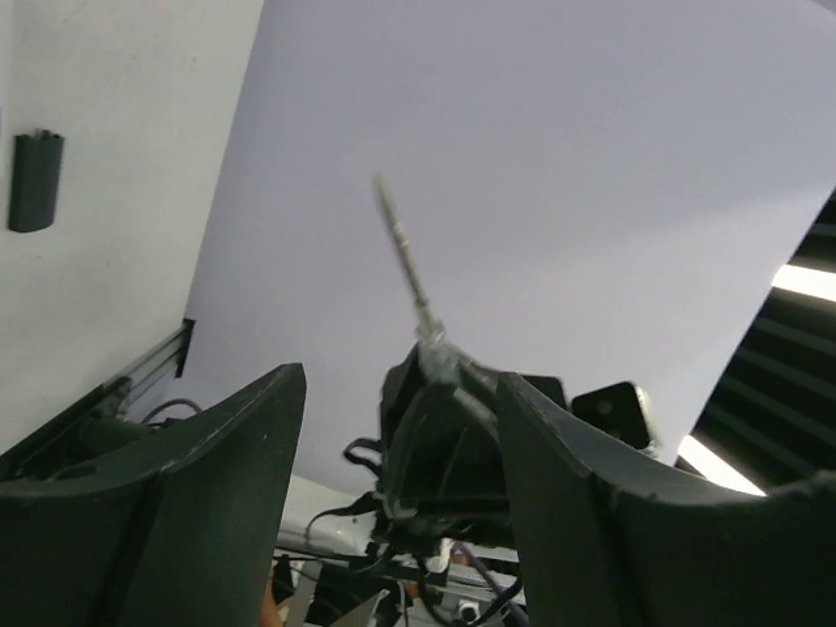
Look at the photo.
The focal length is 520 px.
jaw tip to the small black rectangle at (35, 170) distance = 27cm
